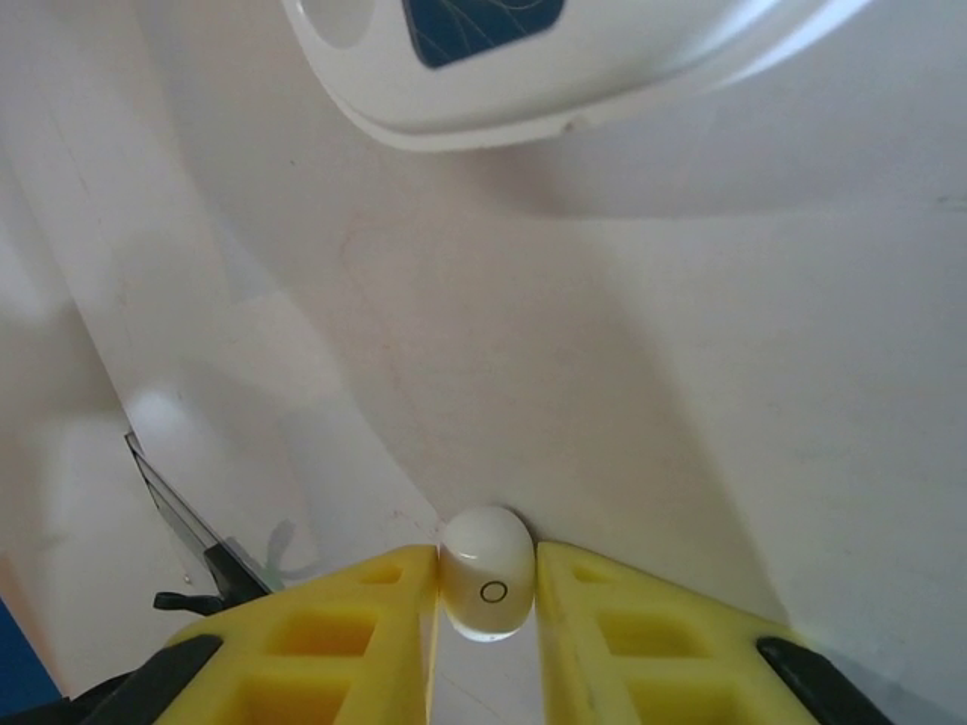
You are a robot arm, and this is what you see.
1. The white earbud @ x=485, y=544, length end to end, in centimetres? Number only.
2.0
